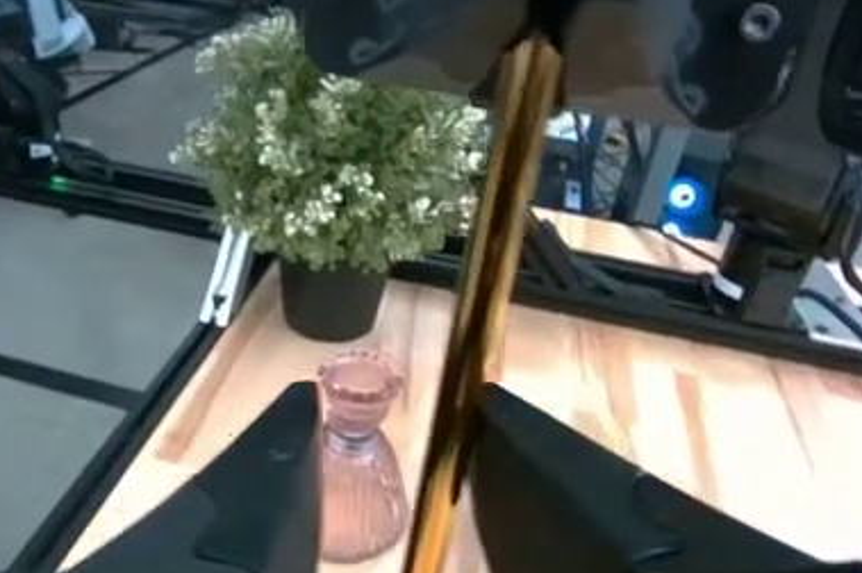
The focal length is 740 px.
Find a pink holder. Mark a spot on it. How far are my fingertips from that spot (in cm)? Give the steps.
Where the fingertips would meet: pixel (409, 421), depth ≈ 10.9 cm
Pink holder: pixel (358, 458), depth ≈ 34.7 cm
Forward = object depth - fingertip depth = 34.7 - 10.9 = 23.8 cm
Right of the fingertips ≈ -0.1 cm
Down from the fingertips ≈ 5.8 cm
Straight-line distance = √(forward² + right² + down²) = √(23.8² + (-0.1)² + 5.8²) = 24.5 cm
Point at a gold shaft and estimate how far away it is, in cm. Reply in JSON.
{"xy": [474, 324], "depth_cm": 9.6}
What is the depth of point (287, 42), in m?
0.409
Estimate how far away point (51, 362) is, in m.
1.761
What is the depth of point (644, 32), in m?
0.088
